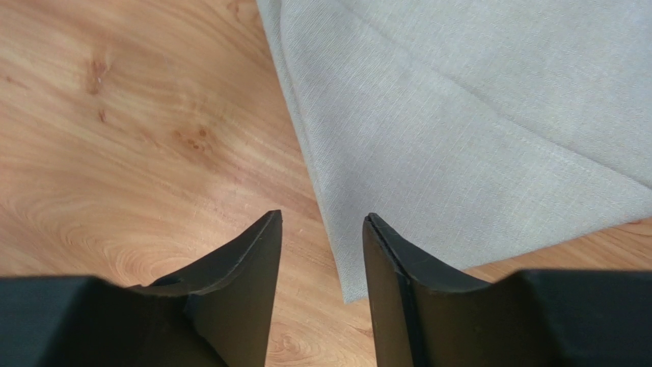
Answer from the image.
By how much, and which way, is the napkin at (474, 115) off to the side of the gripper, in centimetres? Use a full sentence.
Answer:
The horizontal offset in the image from the tool tip to the napkin at (474, 115) is 10.9 centimetres to the right.
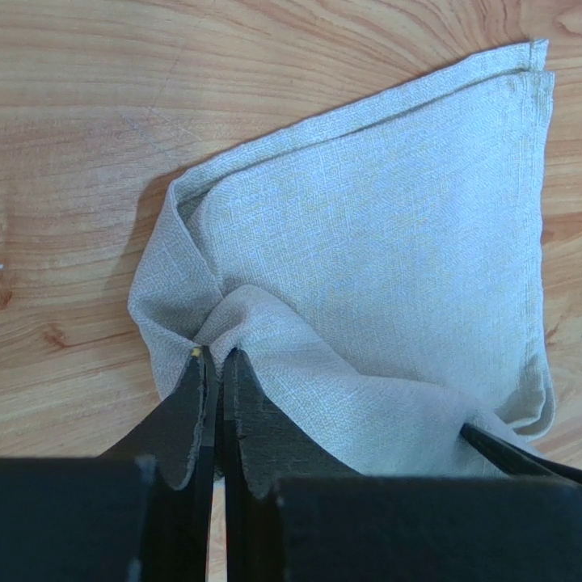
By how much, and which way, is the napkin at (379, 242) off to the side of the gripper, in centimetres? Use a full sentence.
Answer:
The horizontal offset in the image from the tool tip to the napkin at (379, 242) is 5.9 centimetres to the right.
